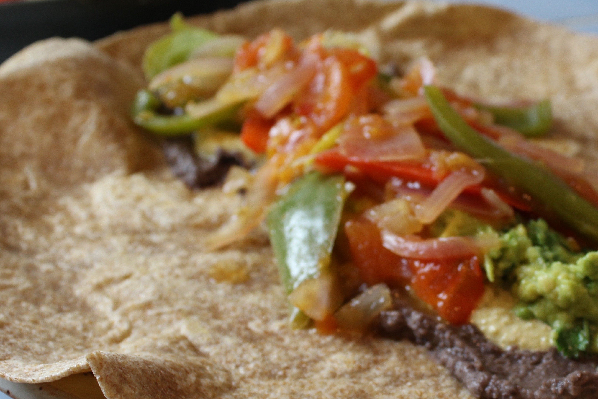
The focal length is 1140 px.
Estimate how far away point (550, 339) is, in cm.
29.9
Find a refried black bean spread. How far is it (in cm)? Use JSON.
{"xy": [565, 374], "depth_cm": 28.9}
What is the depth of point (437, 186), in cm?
32.6
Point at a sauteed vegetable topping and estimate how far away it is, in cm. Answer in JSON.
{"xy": [406, 190], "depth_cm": 33.1}
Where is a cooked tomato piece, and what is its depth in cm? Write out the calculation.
Location: (449, 286)
Opposite edges: (413, 270), (480, 299)
Apparent size = sqrt((480 - 413)**2 + (299 - 270)**2) = 73 px
True size ~ 2.0 cm
Depth = focal length * true size / apparent size = 1140 * 2.0 / 73 = 31.2 cm
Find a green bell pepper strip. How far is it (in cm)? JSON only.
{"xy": [542, 185], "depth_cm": 32.8}
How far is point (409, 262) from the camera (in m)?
0.321
